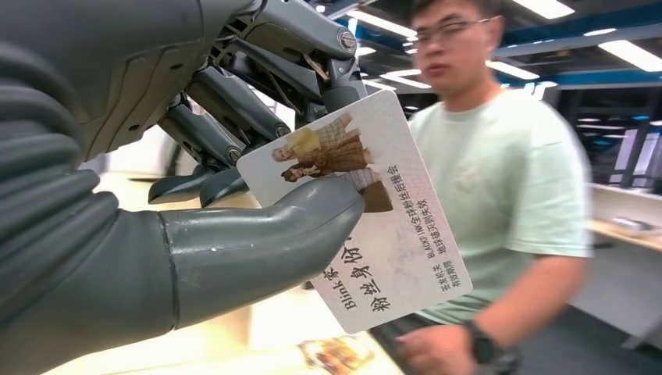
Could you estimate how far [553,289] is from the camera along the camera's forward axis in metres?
0.50

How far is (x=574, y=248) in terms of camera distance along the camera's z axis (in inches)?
20.17

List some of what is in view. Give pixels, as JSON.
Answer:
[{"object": "ID card", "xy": [382, 235]}]
